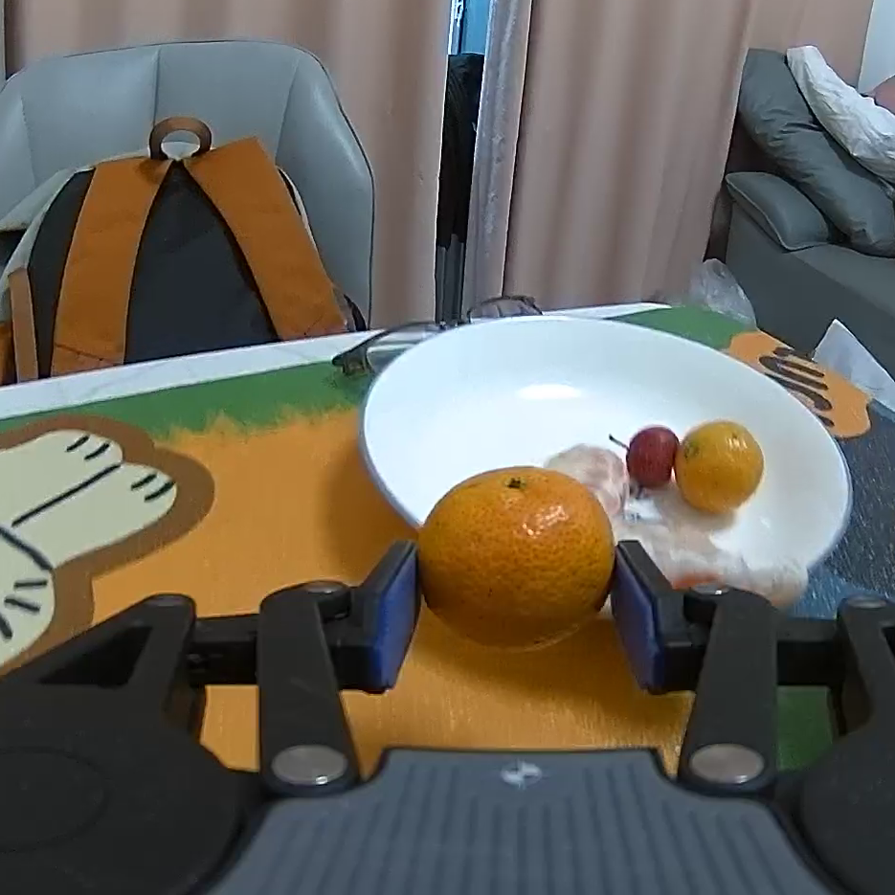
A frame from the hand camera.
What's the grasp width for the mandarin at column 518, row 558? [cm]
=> 3.9
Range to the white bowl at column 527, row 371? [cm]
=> 35.6
